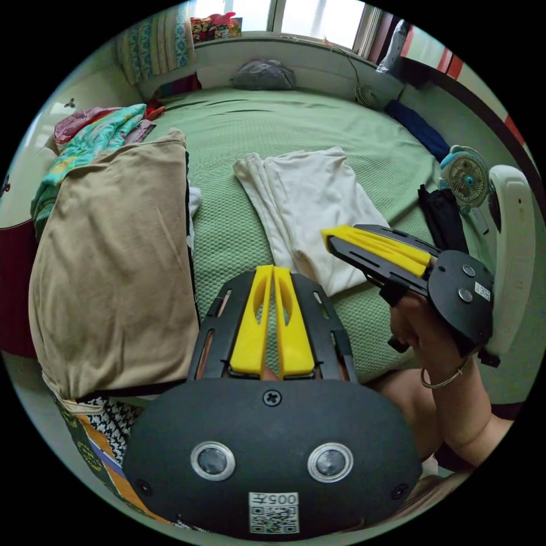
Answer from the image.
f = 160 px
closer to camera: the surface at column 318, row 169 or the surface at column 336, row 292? the surface at column 336, row 292
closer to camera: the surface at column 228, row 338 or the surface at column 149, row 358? the surface at column 228, row 338
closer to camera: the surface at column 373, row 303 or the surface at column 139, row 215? the surface at column 139, row 215
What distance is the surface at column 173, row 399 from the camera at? 4.2 cm
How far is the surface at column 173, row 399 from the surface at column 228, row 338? 3.8 cm
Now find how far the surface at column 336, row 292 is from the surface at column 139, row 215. 30.1 cm
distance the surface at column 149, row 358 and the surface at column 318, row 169 44.0 cm
